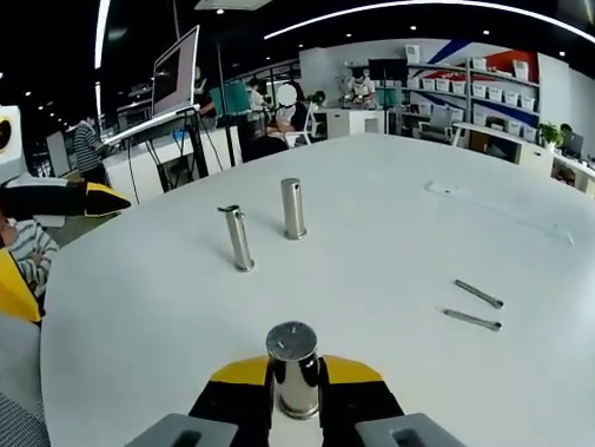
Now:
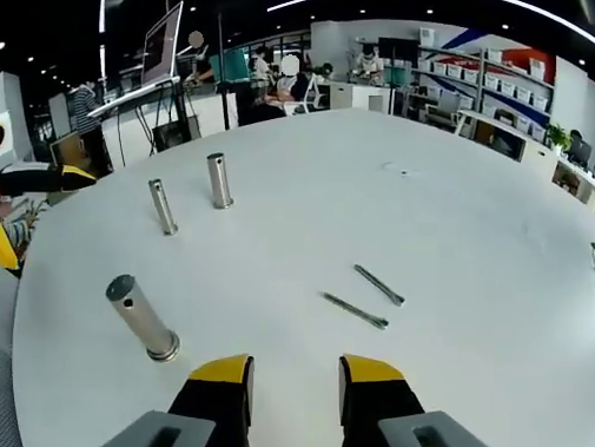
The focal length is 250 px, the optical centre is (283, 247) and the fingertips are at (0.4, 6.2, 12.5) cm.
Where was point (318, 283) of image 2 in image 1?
[430, 301]
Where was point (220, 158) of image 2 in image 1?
[297, 183]
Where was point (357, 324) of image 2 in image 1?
[478, 331]
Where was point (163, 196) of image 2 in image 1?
[241, 224]
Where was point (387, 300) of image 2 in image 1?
[489, 306]
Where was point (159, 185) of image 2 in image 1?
[238, 212]
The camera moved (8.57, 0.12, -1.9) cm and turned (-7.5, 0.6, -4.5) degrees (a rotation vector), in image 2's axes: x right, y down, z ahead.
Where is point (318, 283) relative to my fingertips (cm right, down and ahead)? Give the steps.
Match in image 1: (430, 301)
Lens distortion: too large to triangulate
Depth by eye ≈ 19.5 cm
Right of the camera = (x - centre x) × depth / focal length = (318 - 283) × 19.5 / 250 = 2.7 cm
Down from the camera = (y - centre y) × depth / focal length = (283 - 247) × 19.5 / 250 = 2.8 cm
Offset = (right, down, depth) - fingertips = (2.7, 2.8, 19.5) - (0.4, 6.2, 12.5) = (2.3, -3.4, 7.0) cm
Would closing now pinch that exact spot? no
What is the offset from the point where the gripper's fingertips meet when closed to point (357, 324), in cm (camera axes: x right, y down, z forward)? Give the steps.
Match in image 1: (478, 331)
Lens distortion: too large to triangulate
Depth by eye ≈ 16.4 cm
Right of the camera ≈ 5.2 cm
Down from the camera ≈ 5.3 cm
Offset = (right, down, depth) - fingertips = (5.2, 5.3, 16.4) - (0.4, 6.2, 12.5) = (4.8, -0.9, 3.9) cm
Would closing now pinch that exact spot? no
